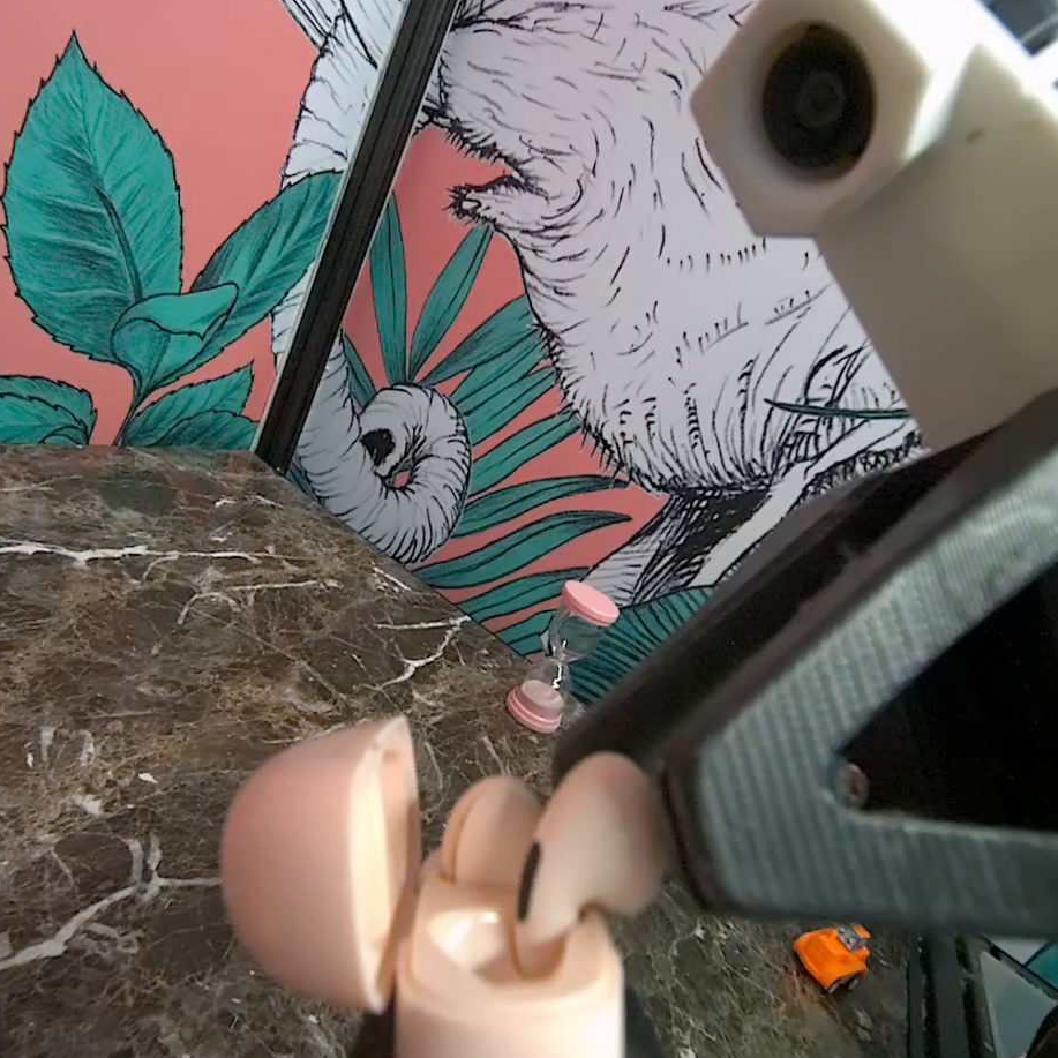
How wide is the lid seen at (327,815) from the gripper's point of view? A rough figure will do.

18 mm

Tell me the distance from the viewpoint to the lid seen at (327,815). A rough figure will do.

70 mm

